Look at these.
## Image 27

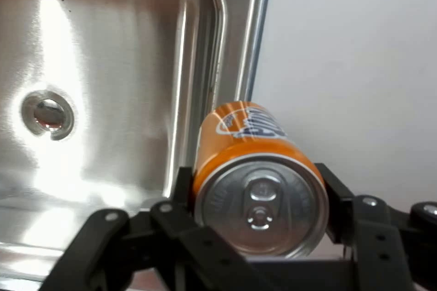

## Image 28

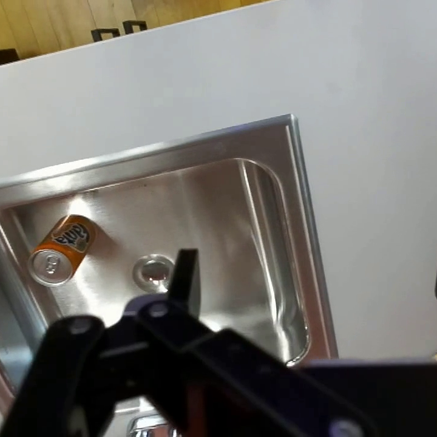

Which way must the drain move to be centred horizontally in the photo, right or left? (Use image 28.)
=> right
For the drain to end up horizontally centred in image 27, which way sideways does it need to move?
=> right
